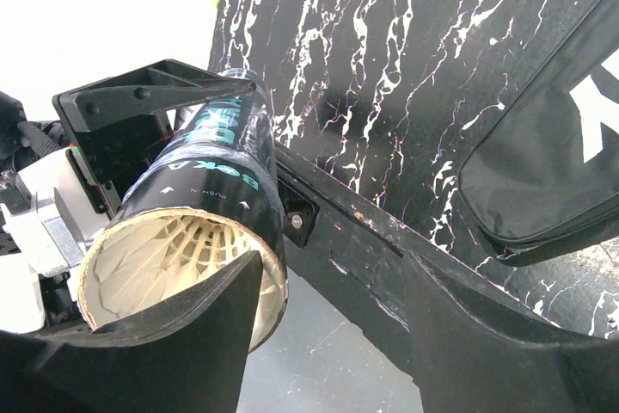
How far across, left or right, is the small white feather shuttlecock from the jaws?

Roughly 6.5 cm to the left.

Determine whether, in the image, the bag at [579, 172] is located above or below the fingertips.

In the image, the bag at [579, 172] is above the fingertips.

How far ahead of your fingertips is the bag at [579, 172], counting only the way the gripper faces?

12.7 cm in the pointing direction.

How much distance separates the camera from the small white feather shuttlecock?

It's about 14.6 cm away.

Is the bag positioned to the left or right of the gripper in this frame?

I'm going with right.

